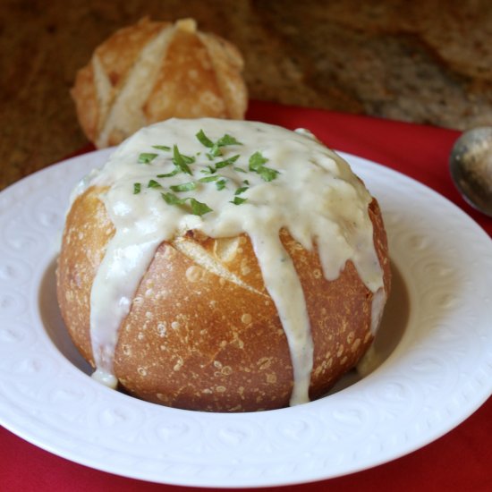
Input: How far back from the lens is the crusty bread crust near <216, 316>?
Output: Approximately 50.5 centimeters
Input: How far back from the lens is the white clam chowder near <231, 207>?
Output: Approximately 51.1 centimeters
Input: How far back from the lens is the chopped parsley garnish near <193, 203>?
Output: Approximately 51.0 centimeters
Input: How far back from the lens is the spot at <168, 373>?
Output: Approximately 51.5 centimeters
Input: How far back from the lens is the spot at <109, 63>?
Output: Approximately 72.4 centimeters
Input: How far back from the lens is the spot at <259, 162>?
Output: Approximately 54.4 centimeters
